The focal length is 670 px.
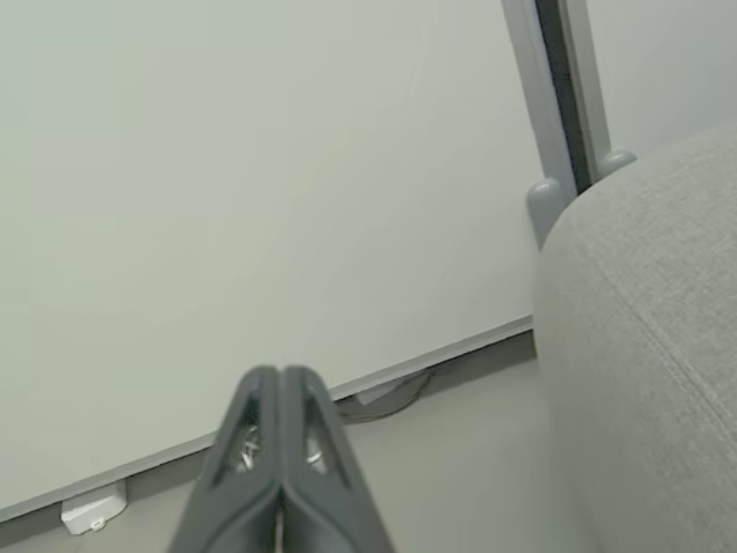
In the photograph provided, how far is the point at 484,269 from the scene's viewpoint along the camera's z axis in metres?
0.812

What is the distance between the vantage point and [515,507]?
70.4 cm

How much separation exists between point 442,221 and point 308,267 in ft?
0.527

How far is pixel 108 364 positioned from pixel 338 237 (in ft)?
1.087

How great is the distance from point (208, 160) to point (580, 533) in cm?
53.8

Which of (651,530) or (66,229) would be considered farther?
(66,229)

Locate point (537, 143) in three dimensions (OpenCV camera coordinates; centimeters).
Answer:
(17.7, -13.9, 75.6)

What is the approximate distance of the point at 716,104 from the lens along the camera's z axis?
76.1 cm

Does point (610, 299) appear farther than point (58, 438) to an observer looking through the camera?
No

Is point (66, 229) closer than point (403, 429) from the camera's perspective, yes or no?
Yes

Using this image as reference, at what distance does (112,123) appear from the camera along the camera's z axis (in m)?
0.681

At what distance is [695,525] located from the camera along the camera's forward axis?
28.3 cm

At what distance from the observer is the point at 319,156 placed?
0.727m

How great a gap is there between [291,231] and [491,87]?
25.7 centimetres

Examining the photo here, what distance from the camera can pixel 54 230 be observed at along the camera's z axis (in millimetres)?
718

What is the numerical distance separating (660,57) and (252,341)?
0.536 meters

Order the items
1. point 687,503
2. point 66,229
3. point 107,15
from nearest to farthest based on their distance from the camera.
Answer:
1. point 687,503
2. point 107,15
3. point 66,229

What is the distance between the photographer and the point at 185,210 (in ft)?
2.396

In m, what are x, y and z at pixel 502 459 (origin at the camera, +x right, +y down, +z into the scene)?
(0.153, 0.211, 0.768)

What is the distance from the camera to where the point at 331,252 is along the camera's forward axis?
2.546ft

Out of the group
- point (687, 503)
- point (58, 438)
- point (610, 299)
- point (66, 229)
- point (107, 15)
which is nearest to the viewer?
point (687, 503)

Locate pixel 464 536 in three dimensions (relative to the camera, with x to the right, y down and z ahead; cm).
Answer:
(10.1, 27.5, 69.1)

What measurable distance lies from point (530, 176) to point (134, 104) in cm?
43.1
